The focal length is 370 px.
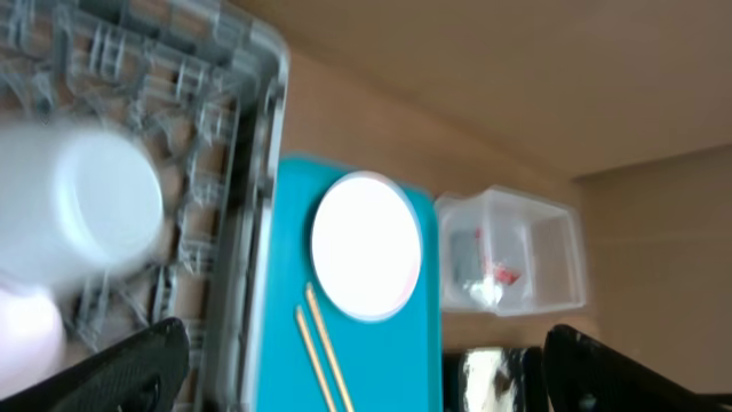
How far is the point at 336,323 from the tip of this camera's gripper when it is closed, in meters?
0.381

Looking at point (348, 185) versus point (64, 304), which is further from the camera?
point (348, 185)

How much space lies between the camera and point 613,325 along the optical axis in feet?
3.236

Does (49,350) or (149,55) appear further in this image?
(149,55)

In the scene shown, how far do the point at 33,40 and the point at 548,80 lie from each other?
610 mm

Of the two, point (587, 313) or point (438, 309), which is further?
point (587, 313)

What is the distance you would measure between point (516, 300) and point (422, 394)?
30.4cm

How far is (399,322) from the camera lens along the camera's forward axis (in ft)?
1.726

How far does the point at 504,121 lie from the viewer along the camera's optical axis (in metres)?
0.700

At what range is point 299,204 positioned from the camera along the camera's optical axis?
1.485ft

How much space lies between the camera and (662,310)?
3.002 ft

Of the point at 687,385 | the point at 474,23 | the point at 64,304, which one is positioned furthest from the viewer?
the point at 687,385

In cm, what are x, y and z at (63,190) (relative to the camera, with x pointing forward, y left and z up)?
(20.9, 17.3, 0.9)

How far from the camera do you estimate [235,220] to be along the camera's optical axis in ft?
1.154

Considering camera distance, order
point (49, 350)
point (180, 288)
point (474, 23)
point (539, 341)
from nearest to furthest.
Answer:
point (49, 350) < point (180, 288) < point (474, 23) < point (539, 341)

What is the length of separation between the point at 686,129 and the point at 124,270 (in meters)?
0.960

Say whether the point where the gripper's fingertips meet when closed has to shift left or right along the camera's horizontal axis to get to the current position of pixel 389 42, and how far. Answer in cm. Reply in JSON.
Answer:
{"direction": "right", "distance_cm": 3.0}

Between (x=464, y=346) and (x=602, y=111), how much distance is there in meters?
0.476

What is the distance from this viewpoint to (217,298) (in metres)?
0.342

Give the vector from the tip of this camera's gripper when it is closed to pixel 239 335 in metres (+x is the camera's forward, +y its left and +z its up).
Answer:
(0.204, 0.102, -0.070)

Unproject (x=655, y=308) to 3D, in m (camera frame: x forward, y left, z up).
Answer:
(0.925, -0.727, -0.255)

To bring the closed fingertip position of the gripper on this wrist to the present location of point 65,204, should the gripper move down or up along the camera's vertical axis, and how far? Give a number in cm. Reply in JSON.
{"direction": "up", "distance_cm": 3.5}

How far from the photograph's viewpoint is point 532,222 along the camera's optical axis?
2.559 feet

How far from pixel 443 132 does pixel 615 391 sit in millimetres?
643

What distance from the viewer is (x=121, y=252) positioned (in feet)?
0.807

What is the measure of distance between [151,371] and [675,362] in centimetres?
117.1

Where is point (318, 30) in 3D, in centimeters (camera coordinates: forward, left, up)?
(46.1, 6.0, 22.0)
